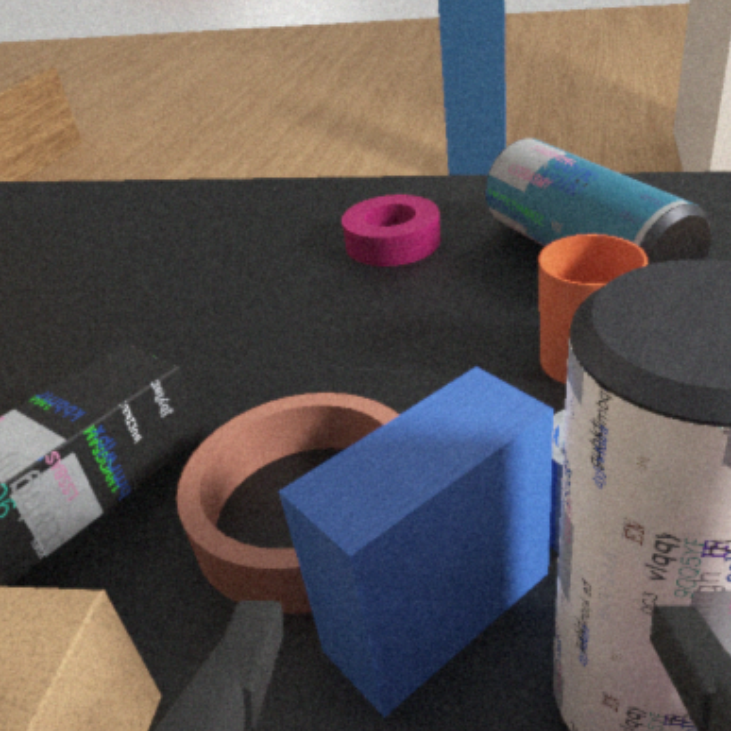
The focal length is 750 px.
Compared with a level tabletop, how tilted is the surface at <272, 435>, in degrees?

90°

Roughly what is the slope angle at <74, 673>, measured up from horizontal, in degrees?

90°

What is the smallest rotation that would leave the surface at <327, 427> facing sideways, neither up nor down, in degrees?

0°

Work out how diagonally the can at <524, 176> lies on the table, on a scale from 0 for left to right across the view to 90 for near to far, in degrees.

62°

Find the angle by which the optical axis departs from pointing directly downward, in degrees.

55°

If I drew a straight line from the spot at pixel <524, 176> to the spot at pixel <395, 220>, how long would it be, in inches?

4 inches

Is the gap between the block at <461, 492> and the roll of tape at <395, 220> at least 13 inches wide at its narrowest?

No

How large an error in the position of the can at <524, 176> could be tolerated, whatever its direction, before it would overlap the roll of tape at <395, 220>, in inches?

1 inch

